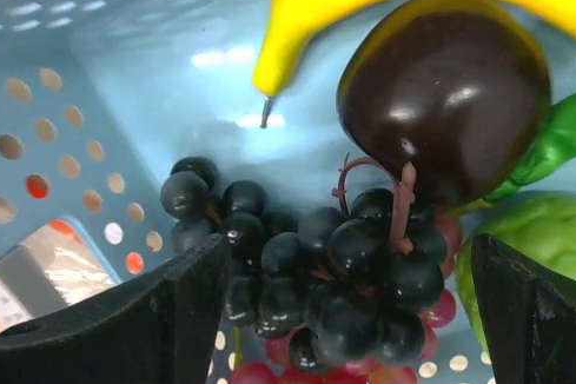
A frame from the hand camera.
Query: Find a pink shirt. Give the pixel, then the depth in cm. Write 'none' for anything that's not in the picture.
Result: none
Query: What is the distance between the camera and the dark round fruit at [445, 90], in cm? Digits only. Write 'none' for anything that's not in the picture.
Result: 12.4
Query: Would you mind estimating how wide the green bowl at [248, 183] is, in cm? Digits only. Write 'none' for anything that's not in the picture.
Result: none
